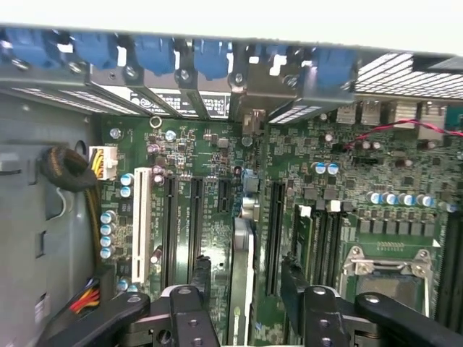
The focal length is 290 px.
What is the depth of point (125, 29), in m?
0.068
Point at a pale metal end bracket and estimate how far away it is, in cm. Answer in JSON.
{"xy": [252, 123], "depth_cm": 15.9}
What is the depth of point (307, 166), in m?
0.220
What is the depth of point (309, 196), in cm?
21.8
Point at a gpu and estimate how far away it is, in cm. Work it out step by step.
Position in the image: (241, 253)
Opposite edges: (230, 280), (252, 281)
Size in the image = sqrt((252 - 230)^2 + (281 - 280)^2) = 22 px
True size: about 1.2 cm
Depth = focal length * true size / size in the image = 290 * 1.2 / 22 = 15.8 cm
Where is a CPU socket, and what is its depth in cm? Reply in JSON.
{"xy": [383, 267], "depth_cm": 22.5}
